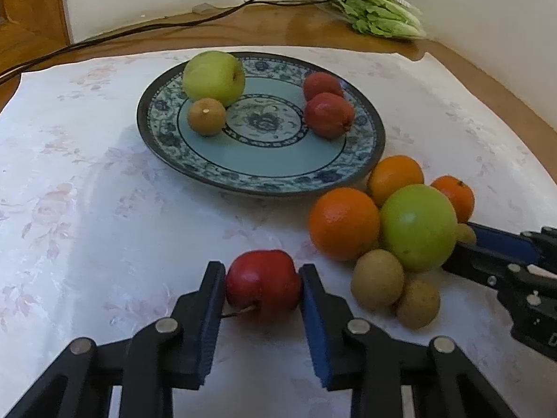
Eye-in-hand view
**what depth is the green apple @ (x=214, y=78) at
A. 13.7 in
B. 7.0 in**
B

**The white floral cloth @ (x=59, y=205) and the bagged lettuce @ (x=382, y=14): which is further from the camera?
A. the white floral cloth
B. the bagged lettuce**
B

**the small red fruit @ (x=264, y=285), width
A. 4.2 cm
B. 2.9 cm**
B

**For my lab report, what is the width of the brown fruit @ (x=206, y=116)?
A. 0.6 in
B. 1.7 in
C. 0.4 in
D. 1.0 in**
D

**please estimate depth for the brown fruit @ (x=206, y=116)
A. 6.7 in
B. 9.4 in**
A

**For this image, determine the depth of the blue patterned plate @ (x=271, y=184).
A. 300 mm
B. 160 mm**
B

